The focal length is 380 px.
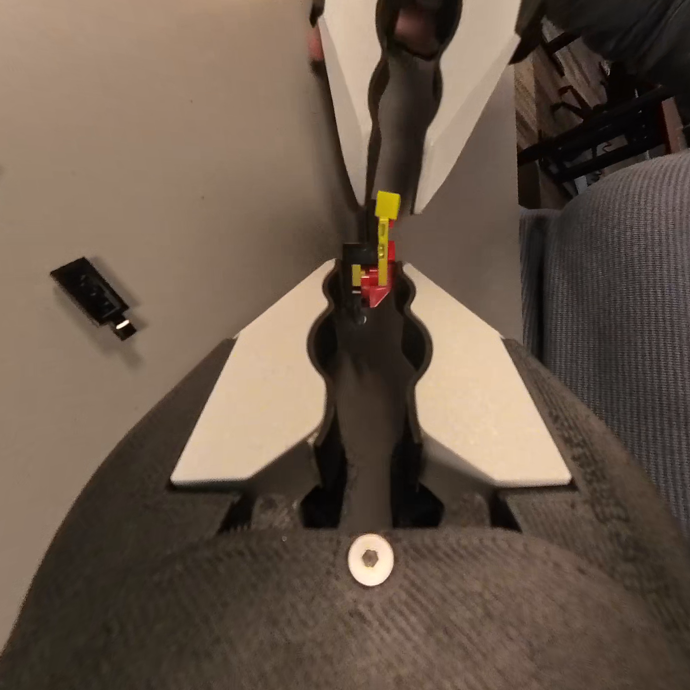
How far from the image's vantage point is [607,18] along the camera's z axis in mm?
233

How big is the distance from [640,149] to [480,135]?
2070 millimetres

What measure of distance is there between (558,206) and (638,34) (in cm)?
217.0

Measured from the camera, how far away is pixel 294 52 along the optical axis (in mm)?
149

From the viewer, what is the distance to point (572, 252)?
23.4 centimetres

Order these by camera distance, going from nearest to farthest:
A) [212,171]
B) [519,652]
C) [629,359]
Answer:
[519,652]
[212,171]
[629,359]

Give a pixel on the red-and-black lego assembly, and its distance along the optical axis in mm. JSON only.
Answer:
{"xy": [370, 283], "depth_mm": 138}

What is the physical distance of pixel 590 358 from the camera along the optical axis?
8.49 inches

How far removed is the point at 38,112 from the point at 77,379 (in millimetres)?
68

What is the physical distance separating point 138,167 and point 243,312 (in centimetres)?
5.2

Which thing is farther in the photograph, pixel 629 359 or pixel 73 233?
pixel 629 359

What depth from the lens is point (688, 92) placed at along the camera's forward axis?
0.830 feet

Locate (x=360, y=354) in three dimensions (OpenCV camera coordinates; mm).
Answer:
(7, 3, 158)

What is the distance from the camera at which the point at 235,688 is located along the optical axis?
0.045 m

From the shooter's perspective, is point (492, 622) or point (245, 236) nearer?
point (492, 622)

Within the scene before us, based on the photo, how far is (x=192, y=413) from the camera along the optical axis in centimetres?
8.0

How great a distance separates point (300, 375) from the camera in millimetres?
86

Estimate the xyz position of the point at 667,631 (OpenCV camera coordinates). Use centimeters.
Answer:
(4.1, 3.6, 4.9)
